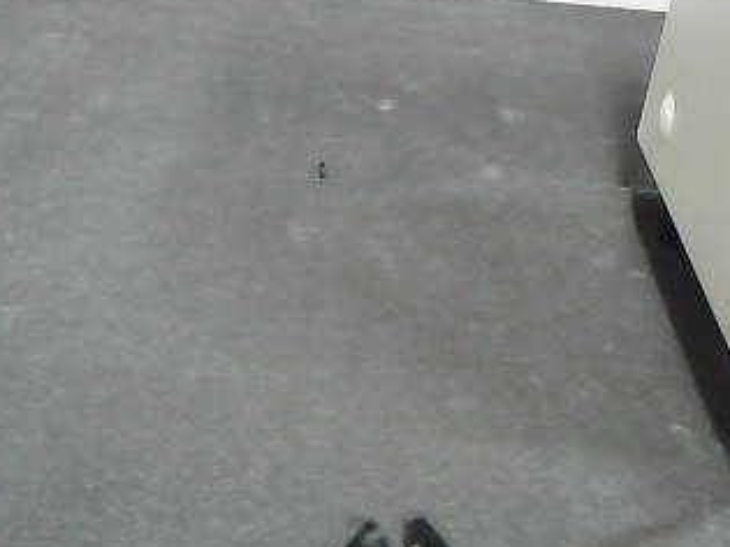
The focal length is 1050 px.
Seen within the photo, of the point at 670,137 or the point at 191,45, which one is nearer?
the point at 670,137

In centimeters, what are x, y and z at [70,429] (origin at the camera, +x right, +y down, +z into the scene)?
(-8.4, 4.5, 30.4)

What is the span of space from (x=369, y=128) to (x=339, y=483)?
240mm

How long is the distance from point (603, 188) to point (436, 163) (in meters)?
0.075

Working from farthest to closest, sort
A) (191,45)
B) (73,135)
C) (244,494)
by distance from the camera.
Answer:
(191,45)
(73,135)
(244,494)

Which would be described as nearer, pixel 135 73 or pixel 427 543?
pixel 427 543

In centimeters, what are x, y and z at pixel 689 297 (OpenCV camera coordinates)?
(12.2, 0.9, 39.1)

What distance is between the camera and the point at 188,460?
11.70 inches

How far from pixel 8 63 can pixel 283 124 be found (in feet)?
0.473

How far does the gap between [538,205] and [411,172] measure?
5.8 cm

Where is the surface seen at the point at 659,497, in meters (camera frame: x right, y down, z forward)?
(0.084, 0.064, 0.298)

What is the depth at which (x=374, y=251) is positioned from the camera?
403mm

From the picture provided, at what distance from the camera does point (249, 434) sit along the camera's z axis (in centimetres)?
30.8

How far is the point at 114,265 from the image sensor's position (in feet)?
1.243

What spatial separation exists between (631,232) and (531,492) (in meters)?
0.168

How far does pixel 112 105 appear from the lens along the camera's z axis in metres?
0.496

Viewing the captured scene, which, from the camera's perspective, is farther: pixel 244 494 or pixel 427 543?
pixel 244 494

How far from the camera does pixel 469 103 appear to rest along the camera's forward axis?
1.755 ft

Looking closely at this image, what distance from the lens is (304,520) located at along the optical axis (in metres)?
0.281

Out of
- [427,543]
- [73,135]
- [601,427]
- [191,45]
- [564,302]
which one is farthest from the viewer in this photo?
[191,45]

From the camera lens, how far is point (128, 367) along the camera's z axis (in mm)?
330

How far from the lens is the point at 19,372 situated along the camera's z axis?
32.5 cm

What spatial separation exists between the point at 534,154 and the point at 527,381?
0.177 metres
